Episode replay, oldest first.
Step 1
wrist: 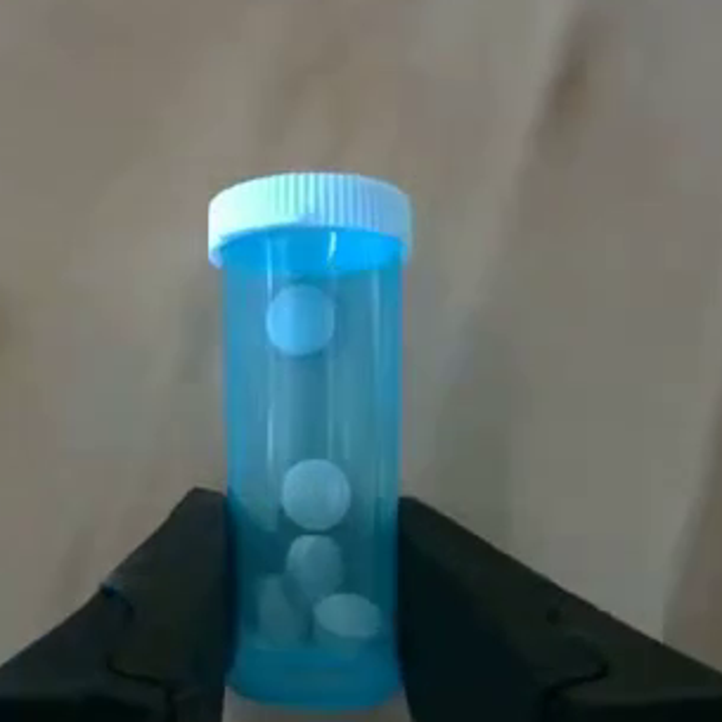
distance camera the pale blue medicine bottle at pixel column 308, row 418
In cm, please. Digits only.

8.9

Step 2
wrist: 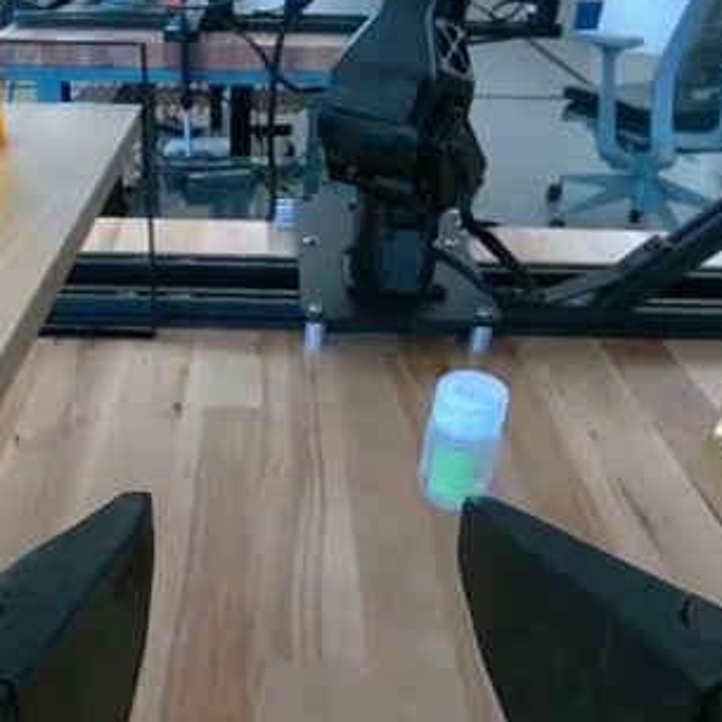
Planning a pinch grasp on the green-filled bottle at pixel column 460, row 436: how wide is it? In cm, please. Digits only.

3.1

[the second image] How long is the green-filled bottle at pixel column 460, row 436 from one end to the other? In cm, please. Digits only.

6.8

